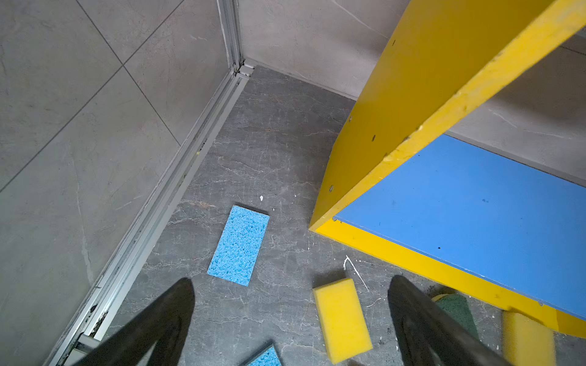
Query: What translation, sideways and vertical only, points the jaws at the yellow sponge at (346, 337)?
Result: right: 89 mm, down: 278 mm
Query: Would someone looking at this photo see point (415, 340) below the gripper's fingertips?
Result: yes
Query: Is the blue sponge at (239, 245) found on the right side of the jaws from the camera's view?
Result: no
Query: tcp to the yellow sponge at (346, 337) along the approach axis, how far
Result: 120 mm
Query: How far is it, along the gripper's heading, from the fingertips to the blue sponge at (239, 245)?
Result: 222 mm
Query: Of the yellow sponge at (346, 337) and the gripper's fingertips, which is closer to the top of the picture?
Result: the gripper's fingertips
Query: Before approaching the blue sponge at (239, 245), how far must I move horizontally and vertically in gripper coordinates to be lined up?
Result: left: 95 mm, down: 193 mm
